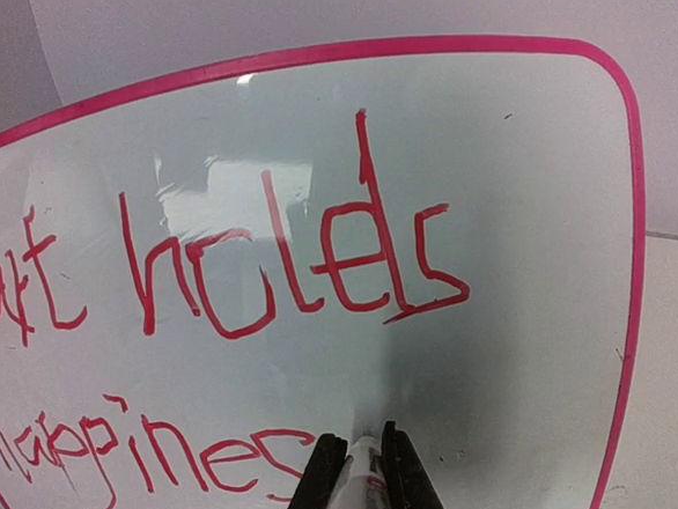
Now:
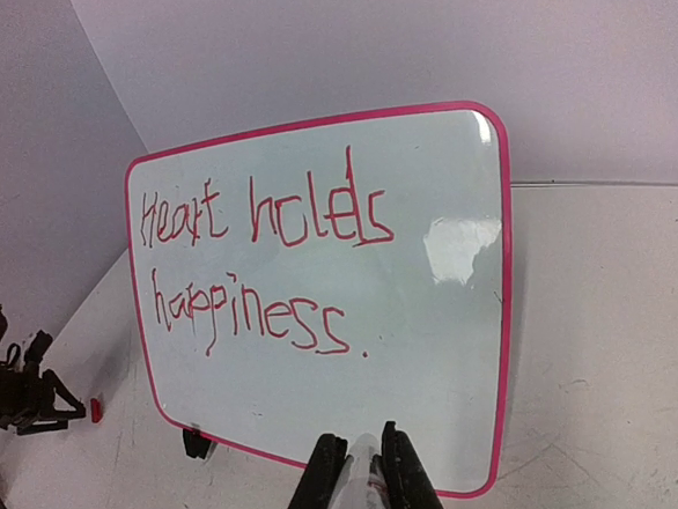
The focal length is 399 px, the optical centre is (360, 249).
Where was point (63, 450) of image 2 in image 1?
out of view
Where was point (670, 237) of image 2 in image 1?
out of view
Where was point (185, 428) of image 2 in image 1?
out of view
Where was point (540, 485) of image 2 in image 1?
out of view
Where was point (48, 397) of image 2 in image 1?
out of view
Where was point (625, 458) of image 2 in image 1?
out of view
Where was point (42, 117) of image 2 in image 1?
out of view
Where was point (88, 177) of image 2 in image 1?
out of view
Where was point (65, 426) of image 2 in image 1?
out of view
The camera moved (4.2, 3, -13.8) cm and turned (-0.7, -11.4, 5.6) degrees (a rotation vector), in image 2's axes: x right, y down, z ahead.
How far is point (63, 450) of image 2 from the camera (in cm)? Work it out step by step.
Match in image 1: out of view, so can't triangulate
Estimated depth ≈ 40.5 cm
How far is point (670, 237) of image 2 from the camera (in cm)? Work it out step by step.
Match in image 1: out of view, so can't triangulate
Estimated depth ≈ 38.8 cm
